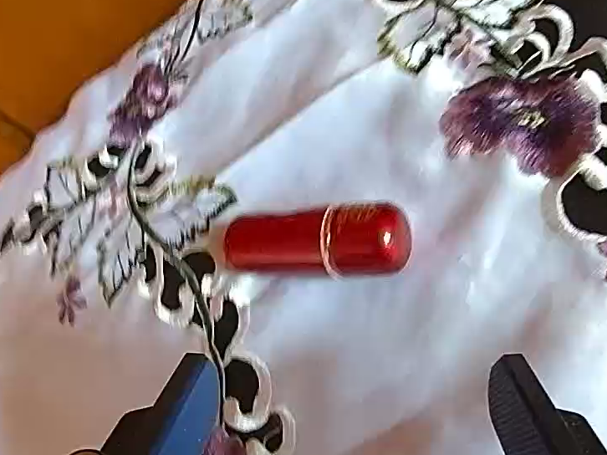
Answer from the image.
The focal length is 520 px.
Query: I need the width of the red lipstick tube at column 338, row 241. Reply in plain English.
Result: Side to side, the width of the red lipstick tube at column 338, row 241 is about 2.3 centimetres.
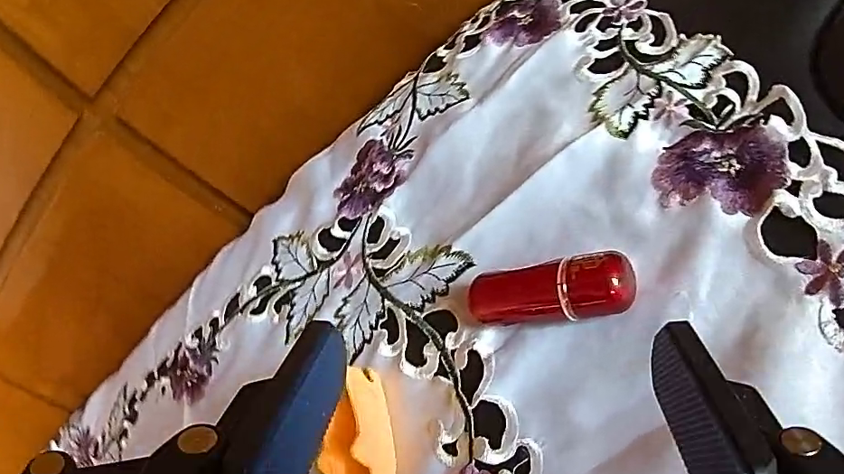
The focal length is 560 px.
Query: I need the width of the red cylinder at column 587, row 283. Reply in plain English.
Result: Side to side, the width of the red cylinder at column 587, row 283 is about 2.4 centimetres.
